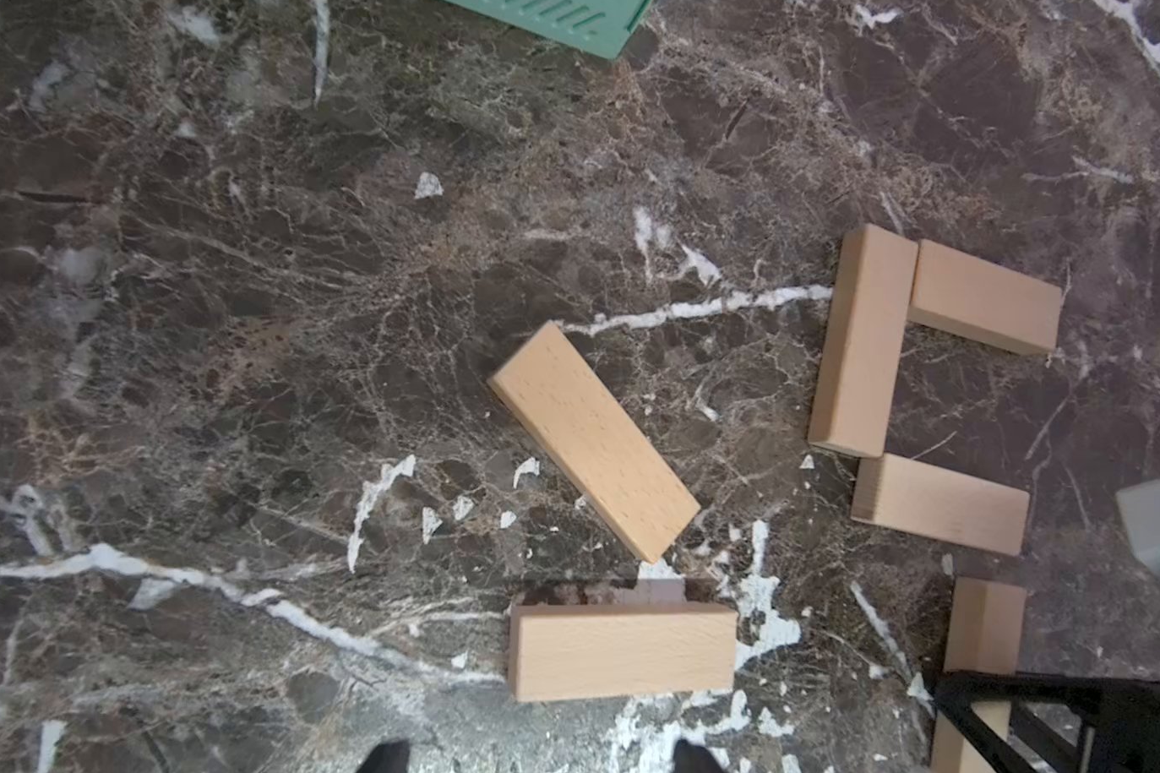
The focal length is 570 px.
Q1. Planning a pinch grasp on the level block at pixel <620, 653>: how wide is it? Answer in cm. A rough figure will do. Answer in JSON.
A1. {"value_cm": 3}

